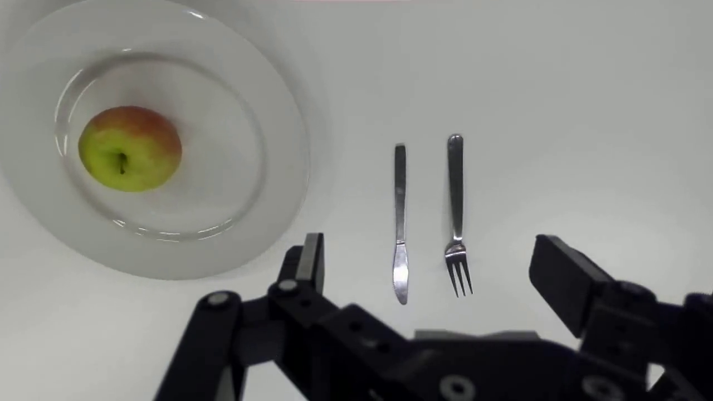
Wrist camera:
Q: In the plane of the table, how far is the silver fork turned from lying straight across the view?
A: 81°.
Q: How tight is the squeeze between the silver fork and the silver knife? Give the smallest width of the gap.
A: 4.6 cm.
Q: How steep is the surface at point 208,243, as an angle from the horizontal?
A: 23°.
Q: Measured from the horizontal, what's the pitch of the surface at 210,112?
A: 1°.
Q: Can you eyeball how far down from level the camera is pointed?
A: 63°.
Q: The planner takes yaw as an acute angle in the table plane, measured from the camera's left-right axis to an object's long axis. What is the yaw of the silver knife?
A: 87°.
